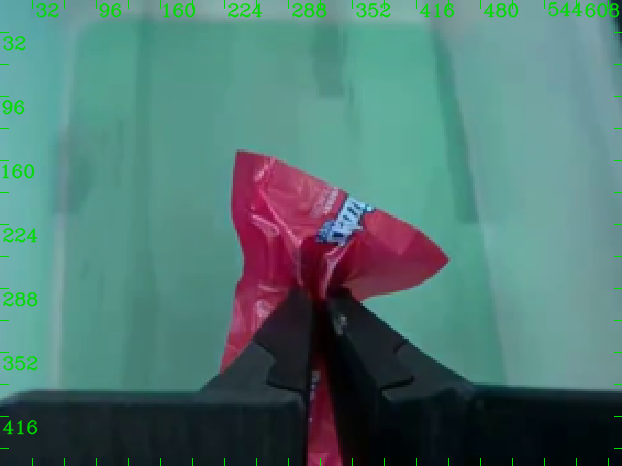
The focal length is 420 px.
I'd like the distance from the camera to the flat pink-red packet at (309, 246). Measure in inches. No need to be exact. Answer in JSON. {"result_in": 4}
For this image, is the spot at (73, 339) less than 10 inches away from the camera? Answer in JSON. {"result": true}
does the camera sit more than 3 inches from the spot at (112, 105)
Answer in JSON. {"result": true}
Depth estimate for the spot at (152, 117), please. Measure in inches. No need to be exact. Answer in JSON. {"result_in": 7}
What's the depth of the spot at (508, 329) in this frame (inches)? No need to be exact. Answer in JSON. {"result_in": 7}
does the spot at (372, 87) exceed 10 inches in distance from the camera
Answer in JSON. {"result": false}
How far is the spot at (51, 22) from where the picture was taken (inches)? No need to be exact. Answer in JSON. {"result_in": 7}
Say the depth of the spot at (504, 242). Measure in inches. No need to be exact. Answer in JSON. {"result_in": 7}
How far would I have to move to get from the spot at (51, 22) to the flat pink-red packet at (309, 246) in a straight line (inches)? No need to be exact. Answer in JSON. {"result_in": 6}
